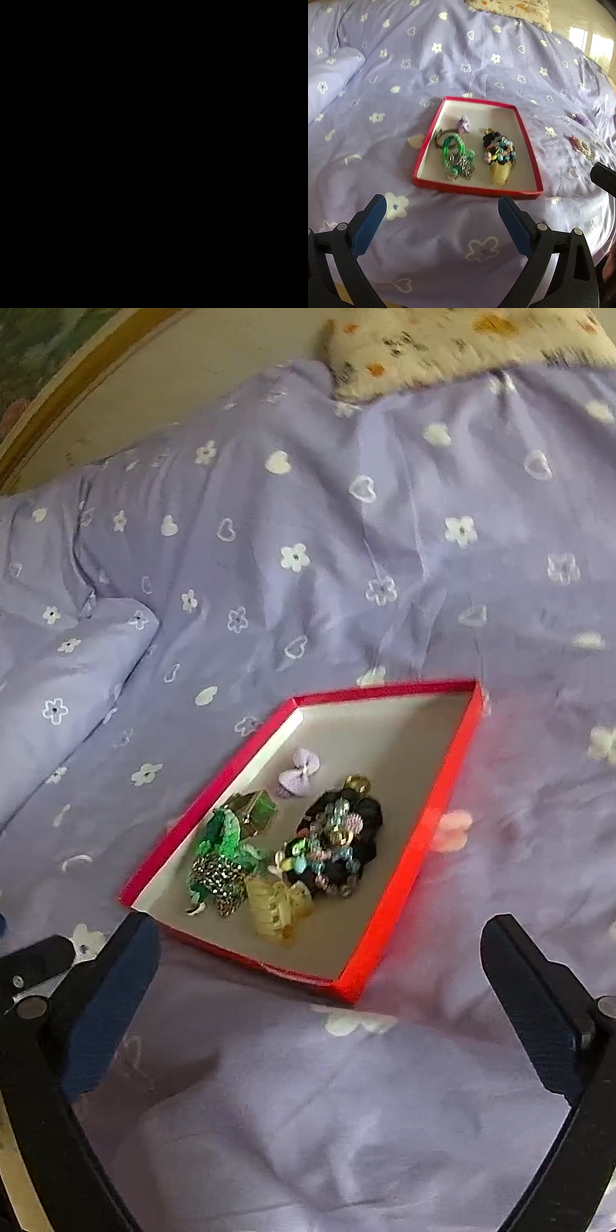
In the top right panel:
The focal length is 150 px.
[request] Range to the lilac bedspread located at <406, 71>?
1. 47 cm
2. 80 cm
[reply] 1. 47 cm
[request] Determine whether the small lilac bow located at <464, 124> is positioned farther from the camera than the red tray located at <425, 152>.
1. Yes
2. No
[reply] 1. Yes
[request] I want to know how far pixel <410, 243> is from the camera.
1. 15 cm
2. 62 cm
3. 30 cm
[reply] 1. 15 cm
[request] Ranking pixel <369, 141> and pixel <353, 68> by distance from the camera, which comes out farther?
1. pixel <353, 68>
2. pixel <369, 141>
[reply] 1. pixel <353, 68>
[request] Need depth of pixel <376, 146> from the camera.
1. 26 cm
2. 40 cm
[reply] 1. 26 cm
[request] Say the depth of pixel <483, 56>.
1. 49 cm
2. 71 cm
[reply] 1. 49 cm
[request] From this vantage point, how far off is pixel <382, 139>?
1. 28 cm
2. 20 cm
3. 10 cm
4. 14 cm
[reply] 1. 28 cm
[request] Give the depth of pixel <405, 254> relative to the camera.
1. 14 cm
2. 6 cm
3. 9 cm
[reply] 1. 14 cm
